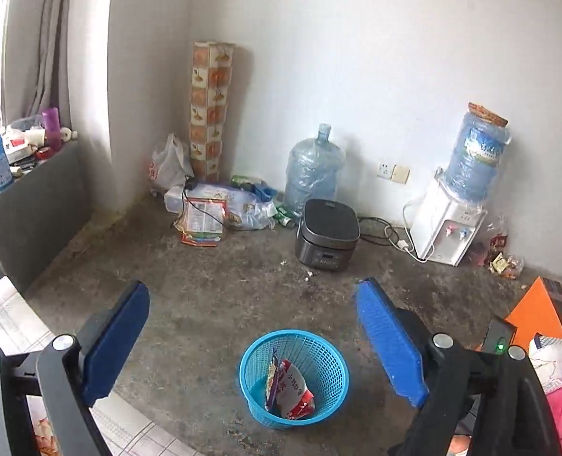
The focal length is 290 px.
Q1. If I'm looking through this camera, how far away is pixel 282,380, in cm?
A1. 68.8 centimeters

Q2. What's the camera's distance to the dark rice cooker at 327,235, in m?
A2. 1.085 meters

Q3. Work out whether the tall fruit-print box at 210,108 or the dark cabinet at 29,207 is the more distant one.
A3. the tall fruit-print box

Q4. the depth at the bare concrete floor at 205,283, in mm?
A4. 1039 millimeters

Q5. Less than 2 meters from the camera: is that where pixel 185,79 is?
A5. yes

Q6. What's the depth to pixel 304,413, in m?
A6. 0.617 meters

